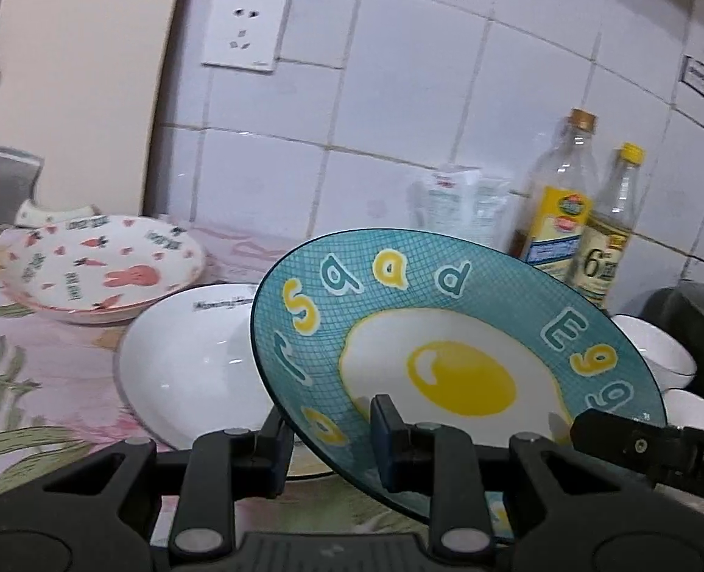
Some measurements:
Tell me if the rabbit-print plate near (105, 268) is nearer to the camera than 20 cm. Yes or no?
No.
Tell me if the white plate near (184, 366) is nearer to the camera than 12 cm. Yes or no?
No.
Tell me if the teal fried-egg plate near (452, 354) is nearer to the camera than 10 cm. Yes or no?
No.
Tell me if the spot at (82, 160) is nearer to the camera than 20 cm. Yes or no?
No.
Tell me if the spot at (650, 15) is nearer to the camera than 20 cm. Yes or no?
No.
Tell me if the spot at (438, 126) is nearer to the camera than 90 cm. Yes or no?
Yes.
